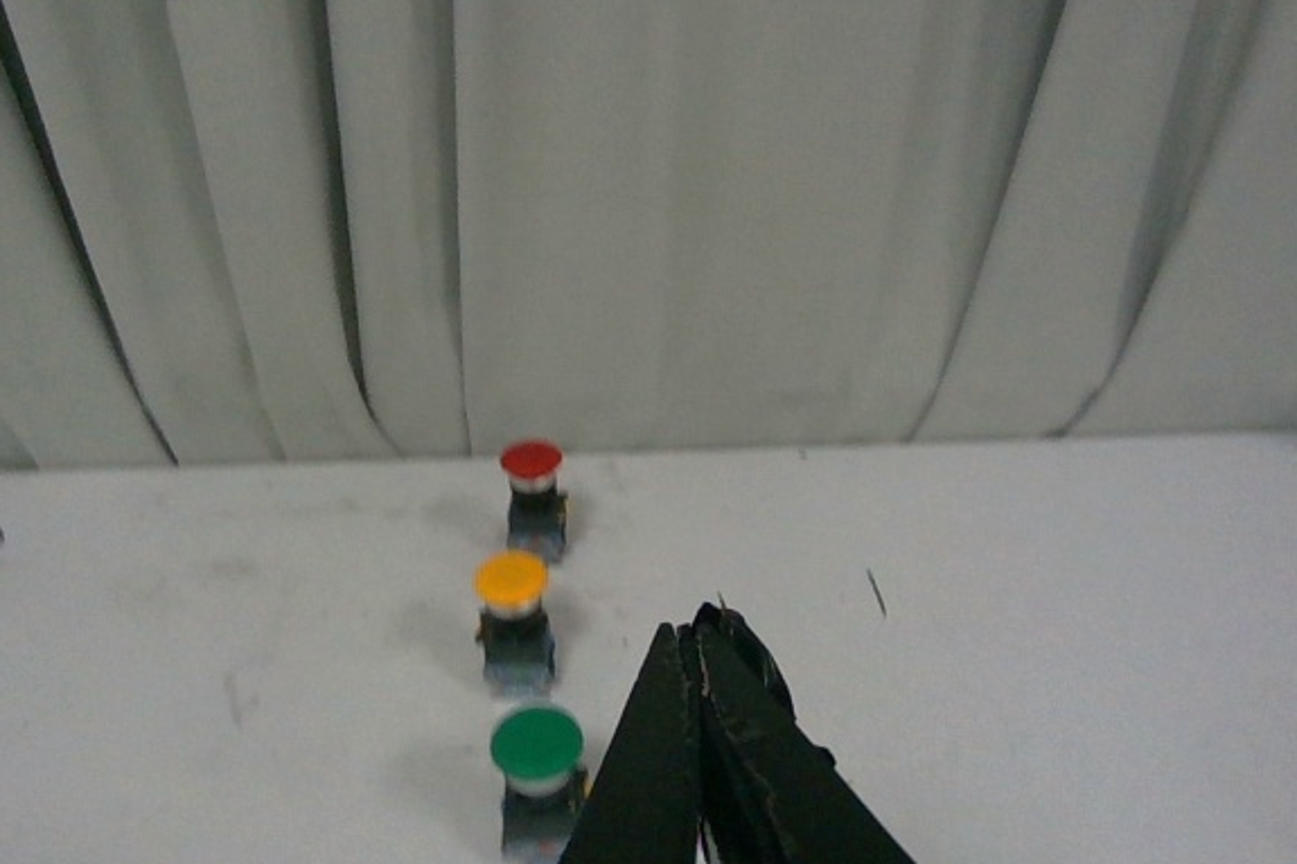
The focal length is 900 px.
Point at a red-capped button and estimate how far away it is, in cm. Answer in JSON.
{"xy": [526, 461], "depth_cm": 54.8}
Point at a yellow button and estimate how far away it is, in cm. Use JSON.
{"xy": [513, 576], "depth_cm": 45.2}
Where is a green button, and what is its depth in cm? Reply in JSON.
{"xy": [537, 743], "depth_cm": 36.2}
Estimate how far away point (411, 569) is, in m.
0.580
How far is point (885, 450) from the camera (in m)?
0.682
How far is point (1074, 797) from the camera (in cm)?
42.1
